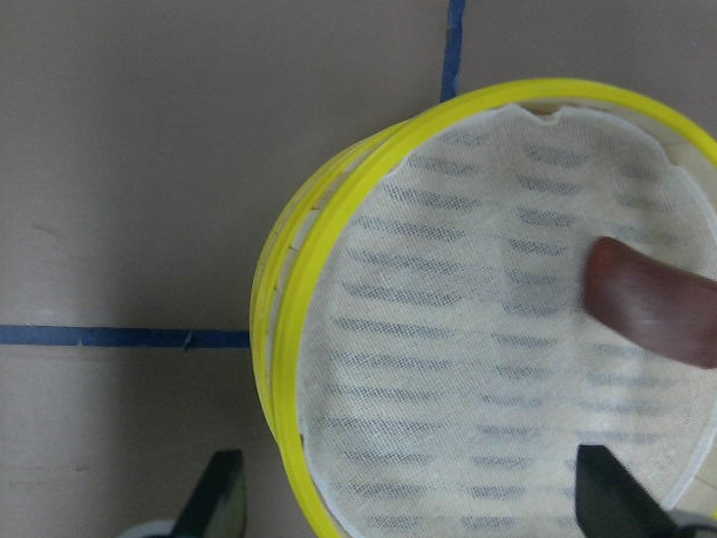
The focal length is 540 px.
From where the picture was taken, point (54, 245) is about 28.4 cm away.
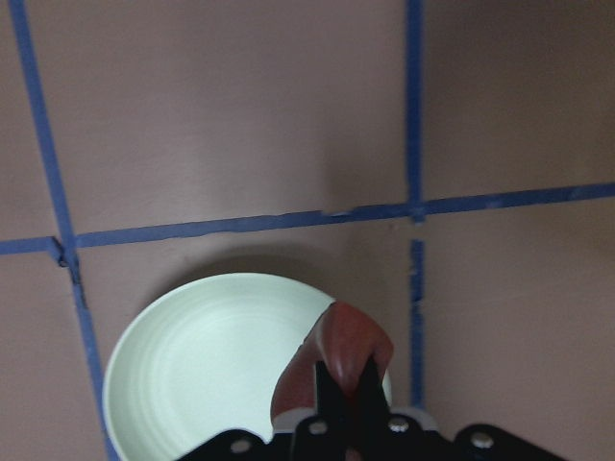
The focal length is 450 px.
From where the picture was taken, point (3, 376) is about 33.8 cm away.
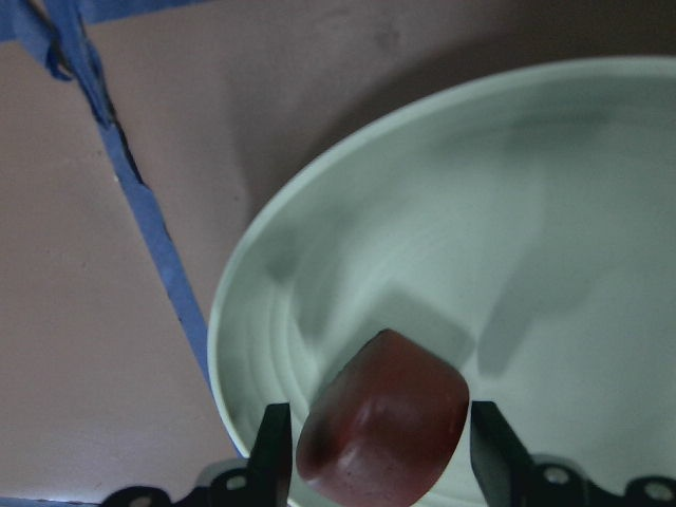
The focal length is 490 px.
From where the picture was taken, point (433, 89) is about 12.2 cm away.
